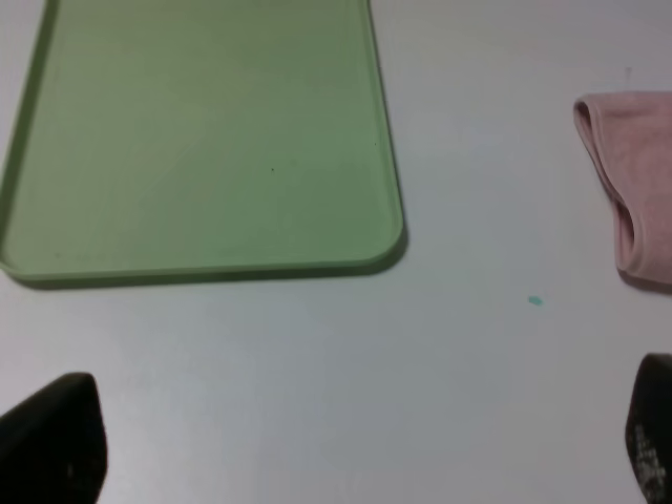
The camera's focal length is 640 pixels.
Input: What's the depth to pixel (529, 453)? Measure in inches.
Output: 13.3 in
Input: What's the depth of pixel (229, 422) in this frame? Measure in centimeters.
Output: 34.1 cm
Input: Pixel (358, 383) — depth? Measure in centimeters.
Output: 35.5 cm
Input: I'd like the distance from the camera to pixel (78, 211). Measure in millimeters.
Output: 410 mm
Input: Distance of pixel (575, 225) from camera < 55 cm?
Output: yes
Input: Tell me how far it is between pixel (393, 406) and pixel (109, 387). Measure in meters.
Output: 0.154 m
